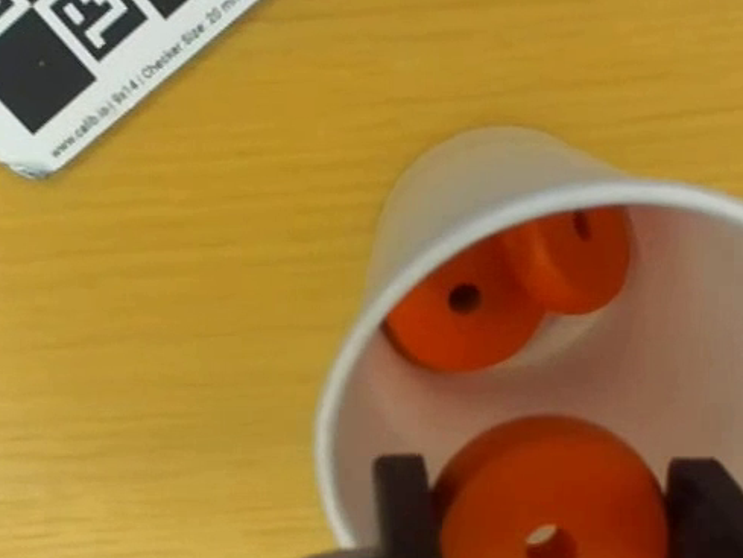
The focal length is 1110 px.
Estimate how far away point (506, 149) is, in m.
0.228
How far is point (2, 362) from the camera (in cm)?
28.3
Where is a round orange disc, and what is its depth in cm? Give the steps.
Position in the image: (462, 320)
Edge pixels: (408, 356), (518, 283)
Apparent size = √((518 − 408)² + (356 − 283)²) = 132 px
Real size ≈ 3.0 cm
Depth = focal length × real size ÷ apparent size = 1110 × 3.0 ÷ 132 = 25.2 cm
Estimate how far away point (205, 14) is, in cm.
24.3
